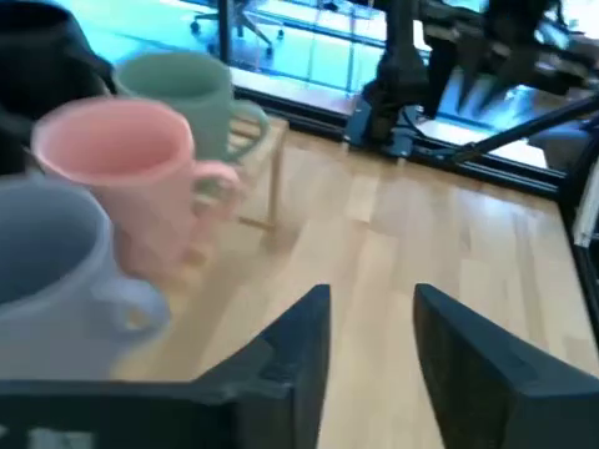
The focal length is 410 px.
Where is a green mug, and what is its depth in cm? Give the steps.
Location: (184, 79)
Opposite edges: (142, 54), (255, 149)
Size in pixels = √((255 − 142)² + (149 − 54)²) = 148 px
Actual size ≈ 12.9 cm
Distance from the camera = focal length × actual size ÷ size in pixels = 410 × 12.9 ÷ 148 = 35.7 cm
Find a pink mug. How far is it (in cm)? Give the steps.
Location: (111, 142)
Opposite edges: (83, 99), (194, 238)
Size in pixels = √((194 − 83)² + (238 − 99)²) = 178 px
Actual size ≈ 12.0 cm
Distance from the camera = focal length × actual size ÷ size in pixels = 410 × 12.0 ÷ 178 = 27.6 cm
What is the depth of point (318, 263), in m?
0.554
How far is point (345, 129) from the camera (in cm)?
76.4
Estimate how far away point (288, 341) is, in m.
0.072
